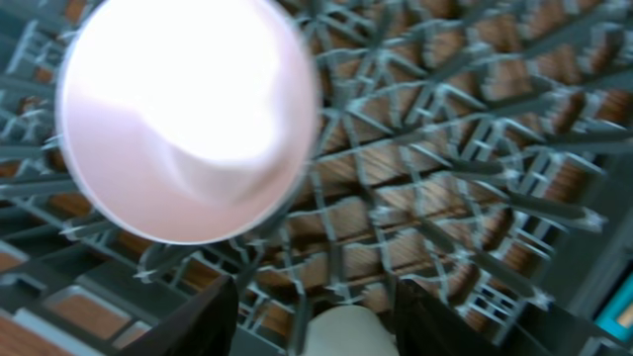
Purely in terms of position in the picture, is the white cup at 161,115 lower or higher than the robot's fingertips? higher
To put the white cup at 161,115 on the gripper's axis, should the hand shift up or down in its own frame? up
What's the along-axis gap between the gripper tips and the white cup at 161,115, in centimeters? approximately 10.3cm
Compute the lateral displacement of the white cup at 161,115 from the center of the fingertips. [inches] left 3.4in
